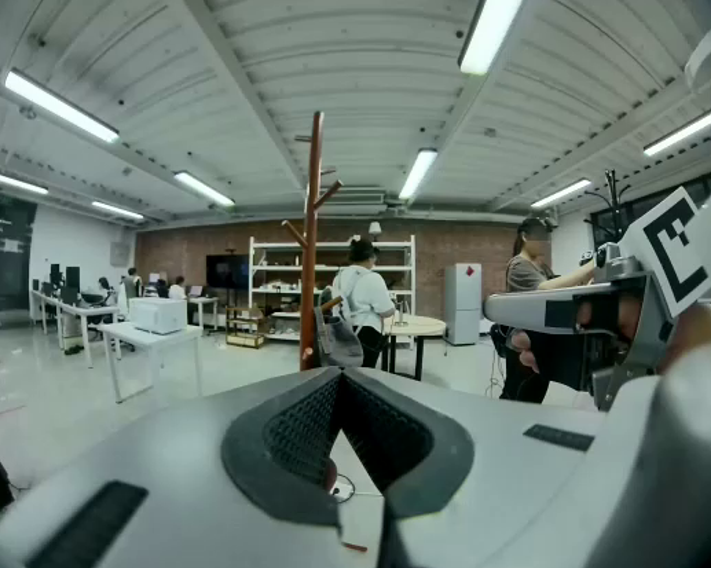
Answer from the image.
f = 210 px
> Give me the range from the camera to the surface at <468, 112>. Use cm. Roughly is fine. Write numbers in words.
one hundred thirty-eight centimetres
> Is the surface at <501, 162> or is the surface at <387, 83> the farther one from the camera?
the surface at <501, 162>
> From where the camera is, is the surface at <464, 201> the more distant one compared to the surface at <392, 172>? Reply YES or NO.
YES
> Estimate the distance from the camera to the surface at <407, 260>. Use cm. Roughly is fine. Write numbers in words.
three hundred seventy-eight centimetres
> Find the distance between the surface at <497, 217> and the camera. Use cm. Roughly is fine. Write numbers in words.
three hundred eighty-one centimetres
> What distance separates the surface at <387, 83> from the surface at <497, 217>? Use cm. Roughly is fine. Write numbers in words.
three hundred sixty-nine centimetres
> Tell me the distance between the surface at <407, 260> and the surface at <464, 201>. Use cm. Roughly is fine. Write numbers in words.
one hundred eighty-five centimetres
> Quick check: how far is the surface at <468, 112> from the surface at <501, 162>? Use cm. Roughly is fine. Write numbers in words.
one hundred fifty centimetres
